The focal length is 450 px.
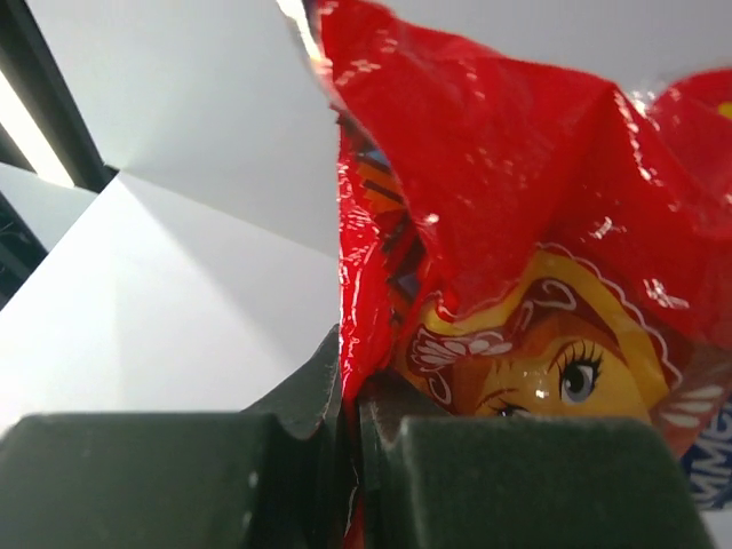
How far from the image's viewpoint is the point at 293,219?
1.805ft

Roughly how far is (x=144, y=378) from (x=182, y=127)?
0.281 meters

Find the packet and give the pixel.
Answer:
[515, 229]

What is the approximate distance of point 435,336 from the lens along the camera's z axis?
0.396 feet

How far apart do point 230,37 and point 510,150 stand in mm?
344

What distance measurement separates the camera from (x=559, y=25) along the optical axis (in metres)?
0.275

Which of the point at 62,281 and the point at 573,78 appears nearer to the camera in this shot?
the point at 573,78

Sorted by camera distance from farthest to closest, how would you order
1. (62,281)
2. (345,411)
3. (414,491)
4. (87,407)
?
(62,281), (87,407), (345,411), (414,491)

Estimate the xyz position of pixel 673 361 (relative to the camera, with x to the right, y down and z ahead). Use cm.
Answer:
(9.0, 2.4, 12.6)

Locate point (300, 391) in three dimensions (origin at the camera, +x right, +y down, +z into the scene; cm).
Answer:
(-1.1, 2.2, 8.7)

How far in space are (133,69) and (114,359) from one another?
1.027ft

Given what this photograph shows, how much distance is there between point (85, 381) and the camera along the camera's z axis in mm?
494

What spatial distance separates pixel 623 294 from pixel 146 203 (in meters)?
0.611

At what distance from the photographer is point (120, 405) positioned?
0.483 metres

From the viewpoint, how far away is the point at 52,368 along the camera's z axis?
0.498 m

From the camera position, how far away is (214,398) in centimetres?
49.1

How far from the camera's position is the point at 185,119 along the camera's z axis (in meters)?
0.478

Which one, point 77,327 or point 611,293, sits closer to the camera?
point 611,293
